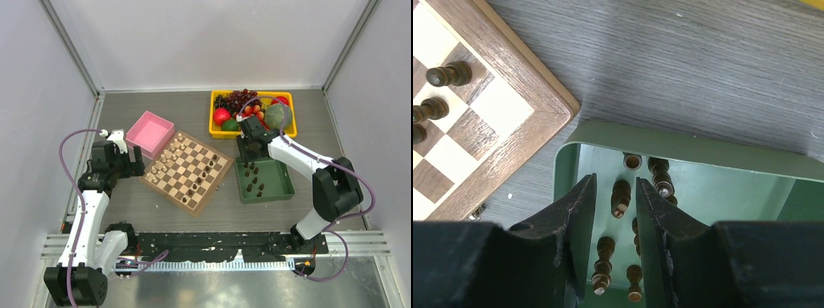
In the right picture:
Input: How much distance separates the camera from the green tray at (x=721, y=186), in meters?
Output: About 0.220 meters.
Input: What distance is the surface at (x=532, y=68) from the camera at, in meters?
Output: The surface at (x=532, y=68) sits about 0.165 meters away.
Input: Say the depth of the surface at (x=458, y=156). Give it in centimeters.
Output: 19.1 centimeters, roughly.
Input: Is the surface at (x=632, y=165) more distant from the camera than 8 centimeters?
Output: Yes
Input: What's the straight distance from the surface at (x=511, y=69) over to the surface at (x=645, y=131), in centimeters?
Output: I'd say 10.3 centimeters.
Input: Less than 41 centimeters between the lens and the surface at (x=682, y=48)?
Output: Yes
